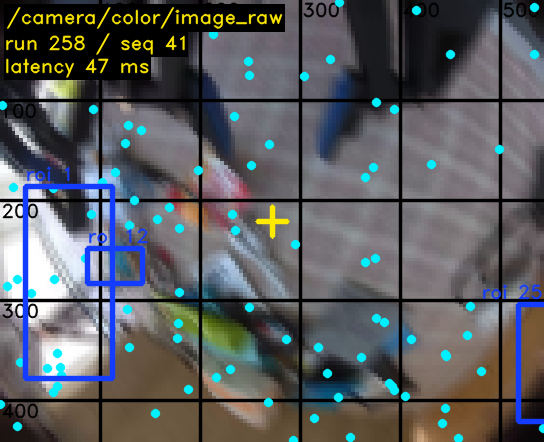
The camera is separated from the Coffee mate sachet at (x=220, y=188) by 153 millimeters.
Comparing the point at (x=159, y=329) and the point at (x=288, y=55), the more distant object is the point at (x=159, y=329).
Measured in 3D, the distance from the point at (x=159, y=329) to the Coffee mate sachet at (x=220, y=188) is 203 millimeters.
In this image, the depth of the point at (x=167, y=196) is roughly 191 millimeters.
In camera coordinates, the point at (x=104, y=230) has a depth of 249 millimeters.
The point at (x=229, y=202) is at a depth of 153 millimeters.
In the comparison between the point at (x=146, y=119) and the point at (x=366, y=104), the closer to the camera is the point at (x=366, y=104).
